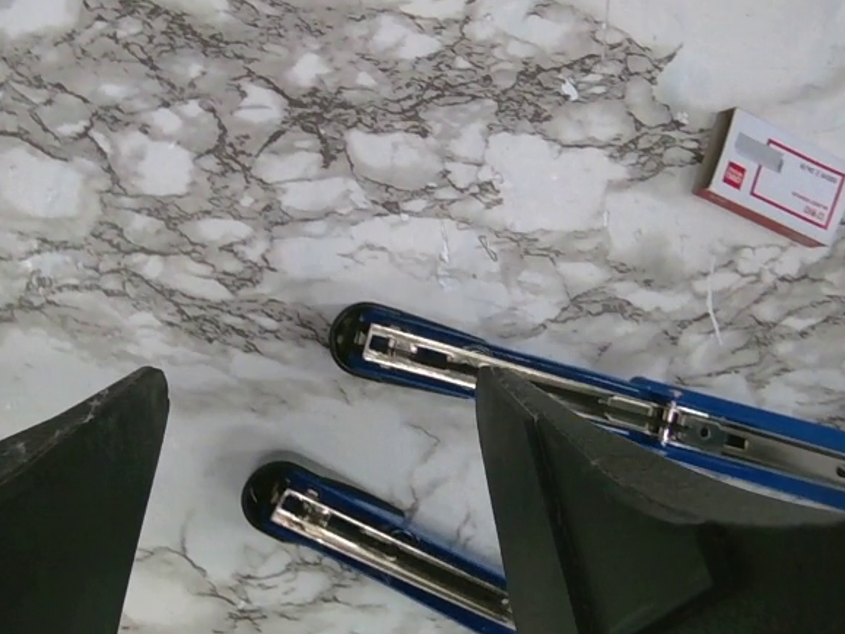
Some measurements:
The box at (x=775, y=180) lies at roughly 27.7 centimetres from the camera.
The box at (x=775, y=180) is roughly 4.1 centimetres across.
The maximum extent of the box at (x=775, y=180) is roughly 6.9 centimetres.
